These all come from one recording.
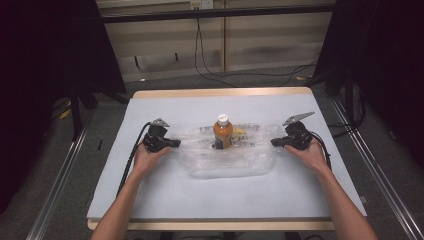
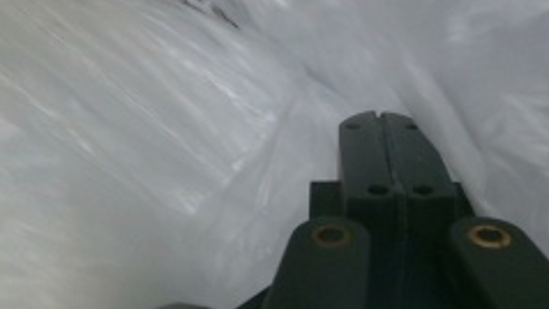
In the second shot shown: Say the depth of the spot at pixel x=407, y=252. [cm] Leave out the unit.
8.2

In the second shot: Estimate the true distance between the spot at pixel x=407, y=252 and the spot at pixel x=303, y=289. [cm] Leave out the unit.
2.6

